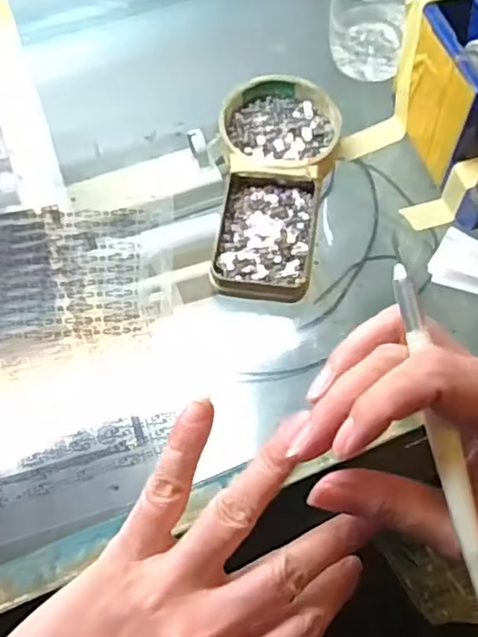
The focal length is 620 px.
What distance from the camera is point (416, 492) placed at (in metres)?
0.207

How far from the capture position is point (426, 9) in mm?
413

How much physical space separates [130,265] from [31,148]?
0.128 m

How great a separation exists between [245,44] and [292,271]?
488mm

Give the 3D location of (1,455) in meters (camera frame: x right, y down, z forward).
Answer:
(-0.128, 0.078, 0.345)

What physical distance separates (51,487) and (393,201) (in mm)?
459

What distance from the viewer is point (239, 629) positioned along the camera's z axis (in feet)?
0.683

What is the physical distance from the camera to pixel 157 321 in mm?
386

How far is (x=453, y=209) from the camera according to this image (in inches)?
16.75

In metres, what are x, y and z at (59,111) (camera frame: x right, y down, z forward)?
(-0.182, -0.207, 0.719)

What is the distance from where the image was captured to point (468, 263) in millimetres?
395

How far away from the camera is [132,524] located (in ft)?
0.719

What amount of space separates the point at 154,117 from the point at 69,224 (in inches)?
13.62

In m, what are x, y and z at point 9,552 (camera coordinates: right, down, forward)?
(-0.121, 0.127, 0.327)

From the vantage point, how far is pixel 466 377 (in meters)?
0.195

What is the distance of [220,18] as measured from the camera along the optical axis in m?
0.818

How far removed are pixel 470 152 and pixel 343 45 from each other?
0.146 metres
